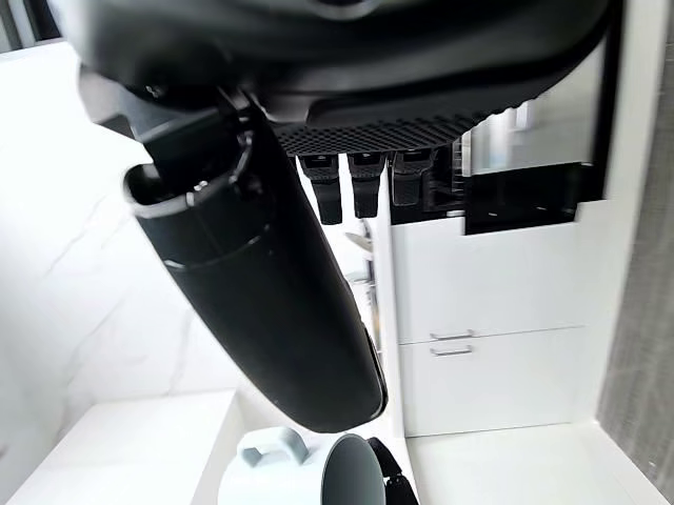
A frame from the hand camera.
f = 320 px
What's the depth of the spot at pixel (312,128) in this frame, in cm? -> 6.9
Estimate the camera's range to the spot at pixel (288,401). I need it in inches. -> 3.2
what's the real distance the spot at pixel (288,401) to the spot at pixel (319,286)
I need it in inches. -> 1.4
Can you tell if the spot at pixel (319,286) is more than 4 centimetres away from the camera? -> yes
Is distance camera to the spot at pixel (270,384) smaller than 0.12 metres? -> yes
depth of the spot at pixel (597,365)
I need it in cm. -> 104.1
